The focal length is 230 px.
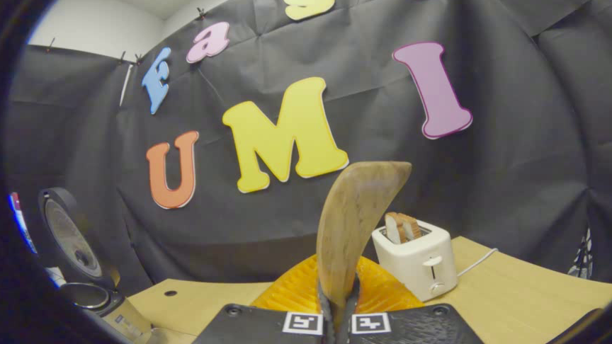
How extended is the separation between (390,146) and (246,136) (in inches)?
16.32

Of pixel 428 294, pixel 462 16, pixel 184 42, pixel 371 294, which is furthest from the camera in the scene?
pixel 184 42

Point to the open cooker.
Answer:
[78, 266]

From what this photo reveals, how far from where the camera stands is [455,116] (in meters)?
0.49

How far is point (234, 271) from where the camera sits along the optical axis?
27.47 inches

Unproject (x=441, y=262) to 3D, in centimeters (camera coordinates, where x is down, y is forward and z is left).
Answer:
(18.0, 32.2, -22.6)

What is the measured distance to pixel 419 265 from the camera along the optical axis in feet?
1.07

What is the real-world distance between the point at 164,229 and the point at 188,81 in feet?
2.26

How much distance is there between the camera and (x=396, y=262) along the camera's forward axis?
35.3cm

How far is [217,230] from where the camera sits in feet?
2.33

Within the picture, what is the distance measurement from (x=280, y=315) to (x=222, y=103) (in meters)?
0.78

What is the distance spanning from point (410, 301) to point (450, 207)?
0.56 meters

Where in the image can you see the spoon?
[354,224]

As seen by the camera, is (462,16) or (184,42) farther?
(184,42)

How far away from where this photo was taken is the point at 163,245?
0.82m

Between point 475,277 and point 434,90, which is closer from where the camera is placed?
point 475,277

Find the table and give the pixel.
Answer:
(520, 309)

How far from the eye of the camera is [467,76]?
47.3 centimetres

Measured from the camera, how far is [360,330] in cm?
5.9

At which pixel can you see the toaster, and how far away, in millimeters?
(415, 259), 334 millimeters

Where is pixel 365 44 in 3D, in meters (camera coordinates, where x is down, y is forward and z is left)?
(-0.422, 0.566, -0.161)
